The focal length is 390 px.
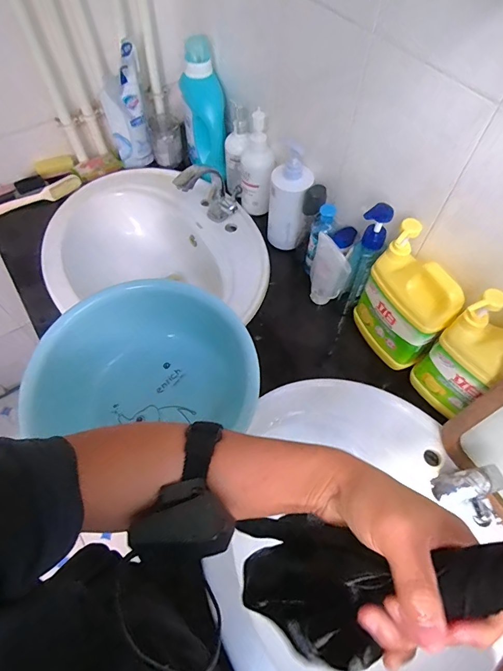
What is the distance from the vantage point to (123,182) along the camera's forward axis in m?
0.932

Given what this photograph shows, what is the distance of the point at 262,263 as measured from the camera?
813 mm

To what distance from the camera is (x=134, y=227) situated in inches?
35.46

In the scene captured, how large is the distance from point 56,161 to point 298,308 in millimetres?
701

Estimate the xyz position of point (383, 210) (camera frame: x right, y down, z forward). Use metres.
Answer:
(0.198, -0.187, 0.576)

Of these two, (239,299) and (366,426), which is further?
(239,299)

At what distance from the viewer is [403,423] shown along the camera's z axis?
2.087ft

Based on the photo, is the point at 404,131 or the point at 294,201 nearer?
the point at 404,131

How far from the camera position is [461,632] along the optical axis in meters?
0.210

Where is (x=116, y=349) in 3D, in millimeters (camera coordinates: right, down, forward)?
(-234, 25, 667)

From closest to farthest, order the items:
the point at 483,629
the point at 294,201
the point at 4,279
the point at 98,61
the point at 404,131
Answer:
the point at 483,629, the point at 404,131, the point at 294,201, the point at 98,61, the point at 4,279

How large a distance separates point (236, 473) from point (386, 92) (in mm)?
549

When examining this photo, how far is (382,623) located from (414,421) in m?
0.452

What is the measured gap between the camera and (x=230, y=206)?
83.7cm

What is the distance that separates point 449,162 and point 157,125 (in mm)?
708

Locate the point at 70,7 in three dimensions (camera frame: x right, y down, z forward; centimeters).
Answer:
(-33.8, -61.4, 72.2)

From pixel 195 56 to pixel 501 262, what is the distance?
0.699 metres

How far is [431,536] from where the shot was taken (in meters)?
0.229

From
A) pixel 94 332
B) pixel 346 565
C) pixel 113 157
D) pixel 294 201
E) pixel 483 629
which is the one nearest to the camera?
pixel 483 629

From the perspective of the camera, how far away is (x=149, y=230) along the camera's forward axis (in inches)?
35.86

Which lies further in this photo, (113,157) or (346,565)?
(113,157)

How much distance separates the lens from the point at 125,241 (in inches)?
35.32

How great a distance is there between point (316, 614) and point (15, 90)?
1.073 m
